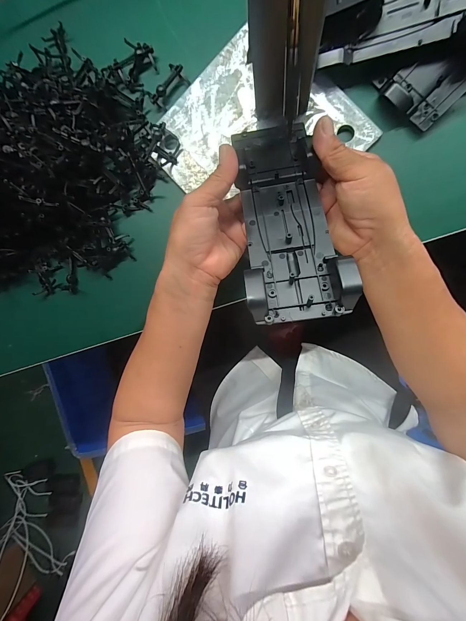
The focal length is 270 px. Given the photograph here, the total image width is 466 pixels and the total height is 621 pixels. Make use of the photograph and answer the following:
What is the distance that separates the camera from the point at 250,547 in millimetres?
174

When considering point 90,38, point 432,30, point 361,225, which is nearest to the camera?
point 361,225

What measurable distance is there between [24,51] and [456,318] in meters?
0.569

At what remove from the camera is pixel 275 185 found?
242 millimetres

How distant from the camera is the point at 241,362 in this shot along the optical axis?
0.495 m

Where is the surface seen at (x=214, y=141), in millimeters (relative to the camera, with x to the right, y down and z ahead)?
(-22, -198, 313)

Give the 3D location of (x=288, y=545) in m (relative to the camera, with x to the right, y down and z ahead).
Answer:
(0.036, 0.155, 0.176)

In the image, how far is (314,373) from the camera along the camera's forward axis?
1.617 feet

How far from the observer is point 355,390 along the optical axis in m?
0.461

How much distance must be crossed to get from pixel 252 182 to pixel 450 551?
296 millimetres

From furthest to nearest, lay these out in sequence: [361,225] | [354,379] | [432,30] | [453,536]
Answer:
1. [354,379]
2. [432,30]
3. [361,225]
4. [453,536]

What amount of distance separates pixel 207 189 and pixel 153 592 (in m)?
0.282

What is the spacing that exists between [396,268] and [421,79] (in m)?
0.208

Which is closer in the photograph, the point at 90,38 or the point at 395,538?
the point at 395,538

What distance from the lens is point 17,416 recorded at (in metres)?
1.244

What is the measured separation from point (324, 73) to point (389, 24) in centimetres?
6.5

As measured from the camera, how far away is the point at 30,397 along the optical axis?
1248 millimetres

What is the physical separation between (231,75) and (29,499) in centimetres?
180.3

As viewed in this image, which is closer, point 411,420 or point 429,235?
point 429,235

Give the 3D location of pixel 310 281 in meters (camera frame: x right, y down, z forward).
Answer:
(0.060, -0.023, 0.208)

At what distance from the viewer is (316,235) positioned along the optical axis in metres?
0.219

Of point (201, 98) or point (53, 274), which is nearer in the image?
point (201, 98)

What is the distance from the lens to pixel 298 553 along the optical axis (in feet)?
0.558
